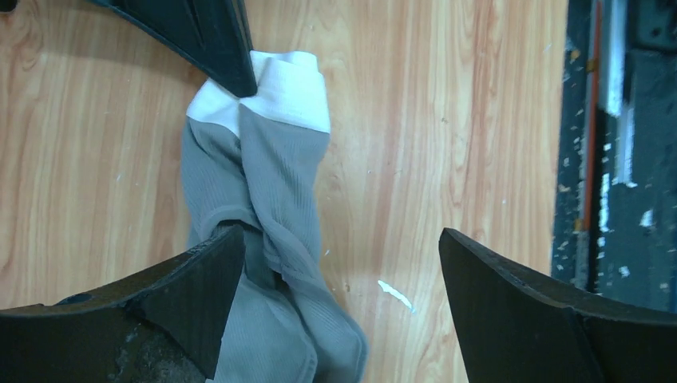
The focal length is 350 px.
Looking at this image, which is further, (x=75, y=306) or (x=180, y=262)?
(x=180, y=262)

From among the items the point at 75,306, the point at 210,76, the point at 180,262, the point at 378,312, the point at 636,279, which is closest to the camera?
the point at 75,306

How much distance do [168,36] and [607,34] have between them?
0.313 m

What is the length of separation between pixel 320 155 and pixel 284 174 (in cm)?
2.8

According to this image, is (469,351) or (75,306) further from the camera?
(469,351)

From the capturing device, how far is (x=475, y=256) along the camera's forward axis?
4.37 inches

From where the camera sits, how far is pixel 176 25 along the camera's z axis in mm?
185

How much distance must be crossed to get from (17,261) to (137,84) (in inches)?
5.10

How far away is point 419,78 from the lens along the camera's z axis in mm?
241

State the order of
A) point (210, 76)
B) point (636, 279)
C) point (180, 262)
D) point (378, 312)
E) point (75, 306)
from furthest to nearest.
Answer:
point (636, 279)
point (378, 312)
point (210, 76)
point (180, 262)
point (75, 306)

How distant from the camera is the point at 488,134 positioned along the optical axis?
0.245 m

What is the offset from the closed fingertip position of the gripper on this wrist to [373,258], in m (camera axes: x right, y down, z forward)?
(0.020, 0.025, 0.083)

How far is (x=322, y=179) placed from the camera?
0.230 m

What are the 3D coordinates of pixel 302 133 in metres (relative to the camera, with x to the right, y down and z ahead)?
(-0.025, -0.037, 0.211)

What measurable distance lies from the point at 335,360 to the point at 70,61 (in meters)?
0.250

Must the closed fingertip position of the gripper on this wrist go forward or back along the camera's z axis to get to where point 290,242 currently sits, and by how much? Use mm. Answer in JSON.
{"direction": "forward", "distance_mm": 48}

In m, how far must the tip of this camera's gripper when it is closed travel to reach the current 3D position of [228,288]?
0.050

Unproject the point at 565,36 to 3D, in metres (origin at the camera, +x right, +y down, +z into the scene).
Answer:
(0.165, -0.119, 0.255)

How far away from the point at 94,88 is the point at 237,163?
106 millimetres

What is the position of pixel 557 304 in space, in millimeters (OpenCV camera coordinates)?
(46, 24, 74)

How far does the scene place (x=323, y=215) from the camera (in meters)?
0.230

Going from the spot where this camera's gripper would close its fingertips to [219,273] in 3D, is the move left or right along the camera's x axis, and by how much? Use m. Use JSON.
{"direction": "left", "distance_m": 0.042}

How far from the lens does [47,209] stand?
0.692 ft

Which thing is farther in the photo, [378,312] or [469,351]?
[378,312]

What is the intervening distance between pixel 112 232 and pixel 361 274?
0.527 ft

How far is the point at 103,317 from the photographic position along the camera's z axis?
0.204ft

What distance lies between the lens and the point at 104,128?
0.710 feet
